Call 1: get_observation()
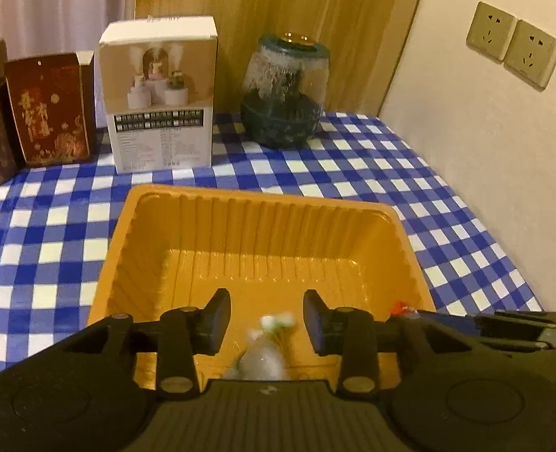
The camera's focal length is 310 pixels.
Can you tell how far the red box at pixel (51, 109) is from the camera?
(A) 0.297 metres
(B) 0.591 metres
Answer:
(A) 0.297 metres
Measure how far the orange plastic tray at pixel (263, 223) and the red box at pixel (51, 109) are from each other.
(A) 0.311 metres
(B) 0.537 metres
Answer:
(A) 0.311 metres
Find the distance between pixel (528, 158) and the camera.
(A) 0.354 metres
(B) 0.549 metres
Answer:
(A) 0.354 metres
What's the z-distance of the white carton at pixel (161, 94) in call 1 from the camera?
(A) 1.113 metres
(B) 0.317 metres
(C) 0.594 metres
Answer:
(B) 0.317 metres
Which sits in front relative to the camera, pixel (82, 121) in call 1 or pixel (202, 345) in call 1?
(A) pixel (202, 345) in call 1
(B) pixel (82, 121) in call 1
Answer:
(A) pixel (202, 345) in call 1
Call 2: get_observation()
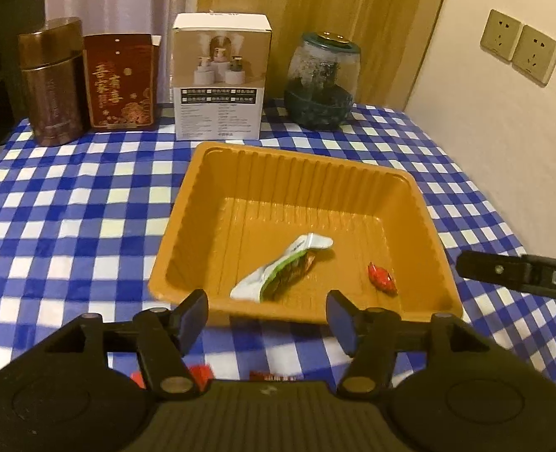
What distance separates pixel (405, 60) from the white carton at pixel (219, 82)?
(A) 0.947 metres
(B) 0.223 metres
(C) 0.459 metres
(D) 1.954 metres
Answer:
(C) 0.459 metres
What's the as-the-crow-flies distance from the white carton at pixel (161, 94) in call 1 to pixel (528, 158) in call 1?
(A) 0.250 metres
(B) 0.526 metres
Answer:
(B) 0.526 metres
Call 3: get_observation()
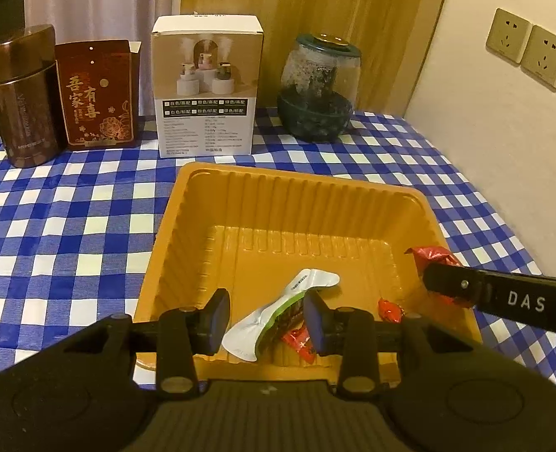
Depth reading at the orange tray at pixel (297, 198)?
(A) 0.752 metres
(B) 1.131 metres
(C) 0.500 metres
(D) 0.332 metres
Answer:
(D) 0.332 metres
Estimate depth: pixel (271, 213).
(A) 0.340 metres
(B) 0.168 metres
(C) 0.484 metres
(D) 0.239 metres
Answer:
(A) 0.340 metres
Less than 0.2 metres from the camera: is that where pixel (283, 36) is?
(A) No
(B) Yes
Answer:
(A) No
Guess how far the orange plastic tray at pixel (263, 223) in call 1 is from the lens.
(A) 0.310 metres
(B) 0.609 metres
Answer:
(A) 0.310 metres
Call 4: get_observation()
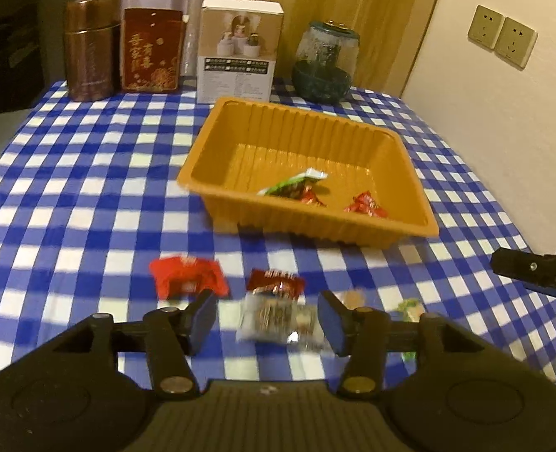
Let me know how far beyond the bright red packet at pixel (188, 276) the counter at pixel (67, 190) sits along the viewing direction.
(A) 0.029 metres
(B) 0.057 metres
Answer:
(B) 0.057 metres
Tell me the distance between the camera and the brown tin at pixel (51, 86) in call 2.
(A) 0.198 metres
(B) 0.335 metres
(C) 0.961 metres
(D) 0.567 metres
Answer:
(B) 0.335 metres
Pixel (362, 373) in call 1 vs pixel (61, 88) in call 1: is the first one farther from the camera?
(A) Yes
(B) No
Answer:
(B) No
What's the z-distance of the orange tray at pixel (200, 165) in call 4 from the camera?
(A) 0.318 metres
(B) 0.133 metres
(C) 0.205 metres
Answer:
(A) 0.318 metres
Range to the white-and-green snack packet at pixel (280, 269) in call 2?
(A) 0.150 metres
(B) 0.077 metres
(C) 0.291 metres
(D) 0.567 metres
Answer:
(C) 0.291 metres
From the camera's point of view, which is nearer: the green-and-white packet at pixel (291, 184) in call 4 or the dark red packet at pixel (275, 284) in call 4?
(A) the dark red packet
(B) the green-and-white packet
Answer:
(A) the dark red packet
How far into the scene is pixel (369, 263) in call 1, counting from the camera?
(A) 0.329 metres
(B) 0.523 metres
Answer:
(A) 0.329 metres
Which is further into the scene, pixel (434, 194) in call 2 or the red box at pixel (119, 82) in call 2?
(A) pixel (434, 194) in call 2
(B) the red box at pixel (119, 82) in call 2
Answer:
(A) pixel (434, 194) in call 2
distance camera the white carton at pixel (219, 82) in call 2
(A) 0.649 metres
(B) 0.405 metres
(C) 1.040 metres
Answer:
(B) 0.405 metres
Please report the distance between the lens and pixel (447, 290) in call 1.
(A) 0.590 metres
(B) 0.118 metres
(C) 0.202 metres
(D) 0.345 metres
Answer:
(D) 0.345 metres
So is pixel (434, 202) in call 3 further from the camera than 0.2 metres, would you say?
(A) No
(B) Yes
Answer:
(B) Yes
